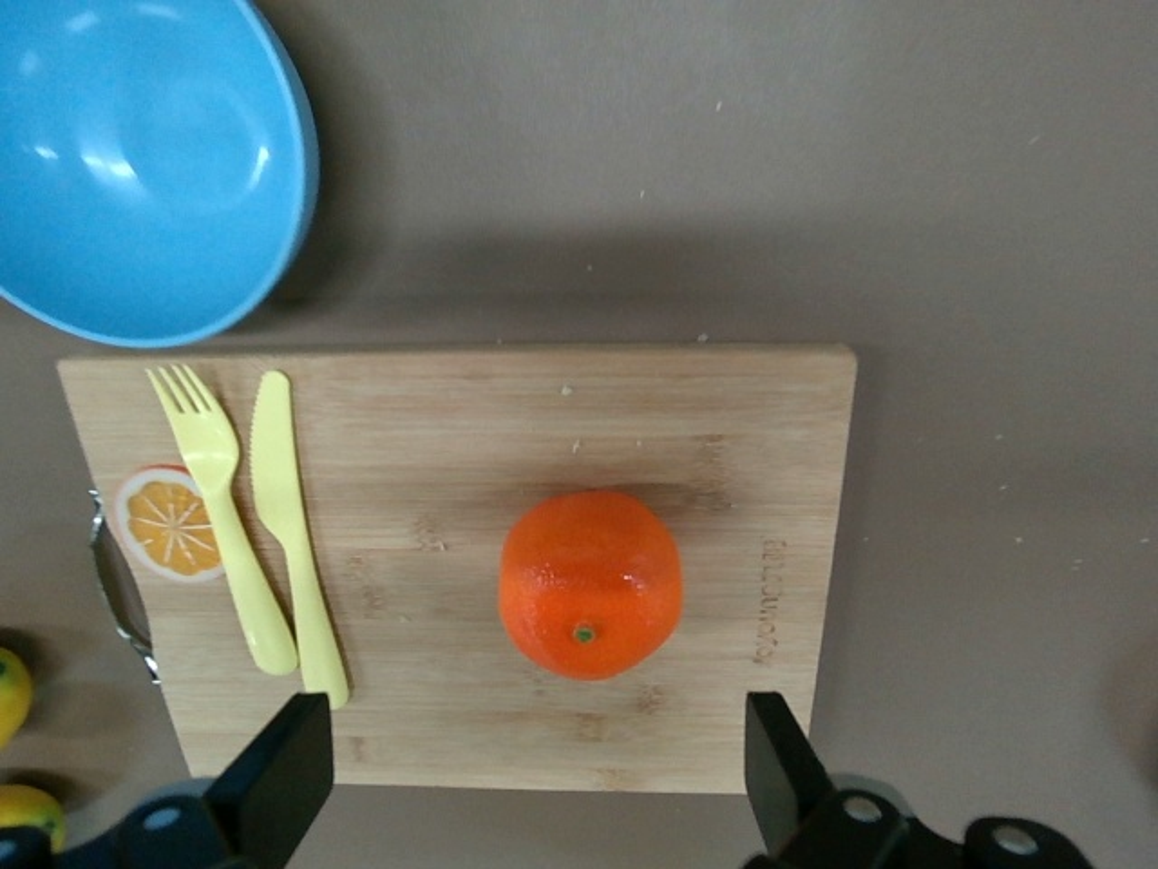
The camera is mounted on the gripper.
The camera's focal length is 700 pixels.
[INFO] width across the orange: 7.0 centimeters
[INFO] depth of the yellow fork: 30.2 centimeters
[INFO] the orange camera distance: 25.4 centimeters
